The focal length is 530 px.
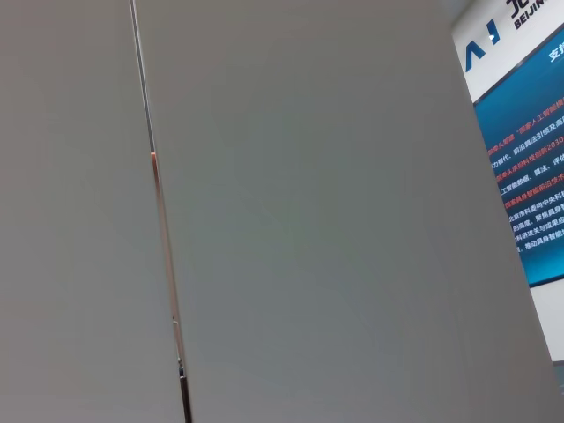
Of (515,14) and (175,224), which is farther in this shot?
(515,14)

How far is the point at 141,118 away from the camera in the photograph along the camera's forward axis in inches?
19.91

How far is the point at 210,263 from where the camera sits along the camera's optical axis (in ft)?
1.619

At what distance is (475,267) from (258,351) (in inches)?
10.90

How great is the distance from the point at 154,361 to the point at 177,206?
139 millimetres

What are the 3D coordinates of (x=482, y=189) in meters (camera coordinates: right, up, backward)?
(0.233, 0.028, -0.644)

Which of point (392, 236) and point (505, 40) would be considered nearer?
point (392, 236)

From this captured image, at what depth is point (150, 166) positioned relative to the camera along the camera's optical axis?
49.7 centimetres

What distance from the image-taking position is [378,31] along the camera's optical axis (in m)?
0.647

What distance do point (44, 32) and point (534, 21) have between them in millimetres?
6673

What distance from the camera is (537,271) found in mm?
5658

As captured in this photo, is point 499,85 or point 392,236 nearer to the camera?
point 392,236

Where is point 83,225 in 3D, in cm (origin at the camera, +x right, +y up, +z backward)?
(-17.6, -1.1, -46.2)

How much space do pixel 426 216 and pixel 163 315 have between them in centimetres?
31.1

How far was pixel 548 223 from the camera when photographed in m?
6.133

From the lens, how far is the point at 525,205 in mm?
6877

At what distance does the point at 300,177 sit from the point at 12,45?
0.291 meters

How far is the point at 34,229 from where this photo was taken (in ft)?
1.469

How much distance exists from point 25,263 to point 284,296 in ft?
0.741

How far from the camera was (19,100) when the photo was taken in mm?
470

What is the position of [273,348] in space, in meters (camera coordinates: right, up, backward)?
(-0.013, -0.126, -0.495)
